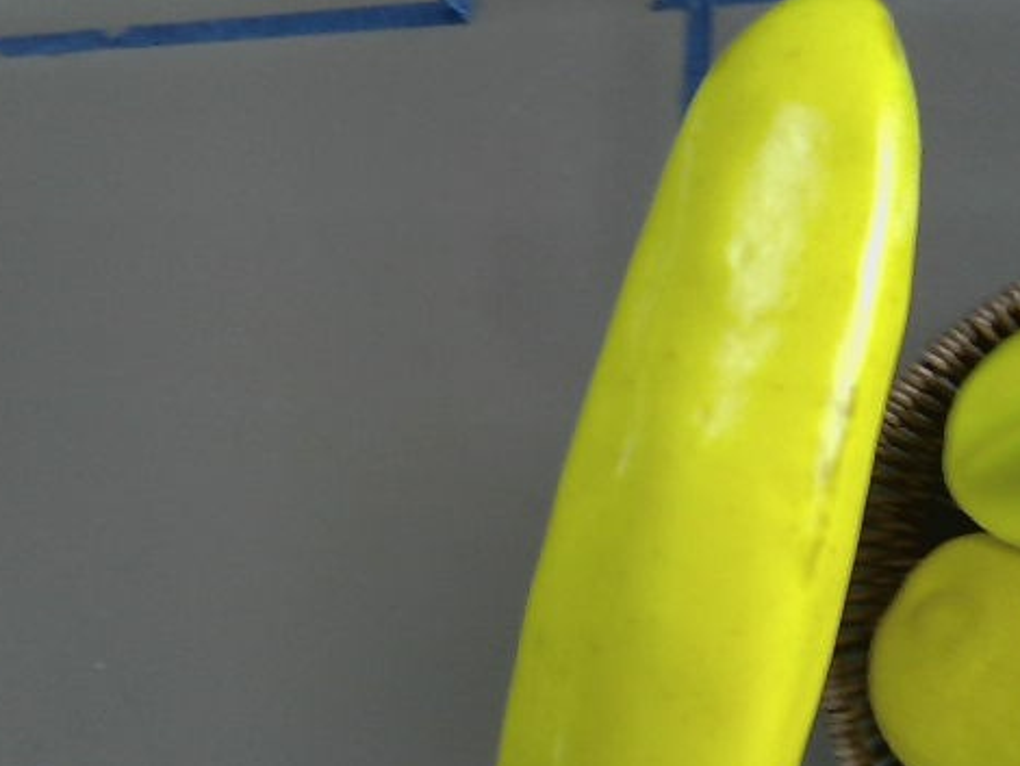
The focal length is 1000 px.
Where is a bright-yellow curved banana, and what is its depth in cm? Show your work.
Position in the image: (689, 586)
Opposite edges: (579, 417), (864, 485)
Size in pixels = √((864 - 579)² + (485 - 417)²) = 293 px
Real size ≈ 3.6 cm
Distance from the camera = focal length · real size / size in pixels = 1000 · 3.6 / 293 = 12.3 cm
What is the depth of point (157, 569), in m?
0.439
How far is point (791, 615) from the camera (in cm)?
11.7
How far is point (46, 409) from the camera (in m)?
0.462
